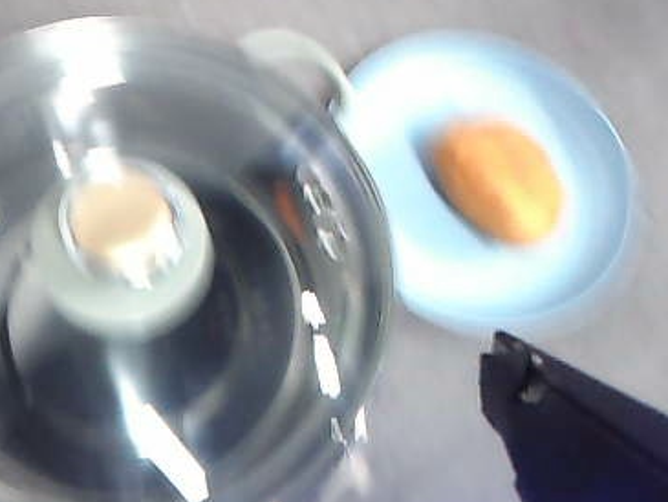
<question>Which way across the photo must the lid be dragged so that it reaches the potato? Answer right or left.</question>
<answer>Right.</answer>
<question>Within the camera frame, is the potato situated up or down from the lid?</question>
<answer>Up.</answer>
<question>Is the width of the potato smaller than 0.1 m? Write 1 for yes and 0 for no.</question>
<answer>1</answer>
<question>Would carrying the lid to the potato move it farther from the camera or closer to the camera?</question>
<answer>Farther.</answer>
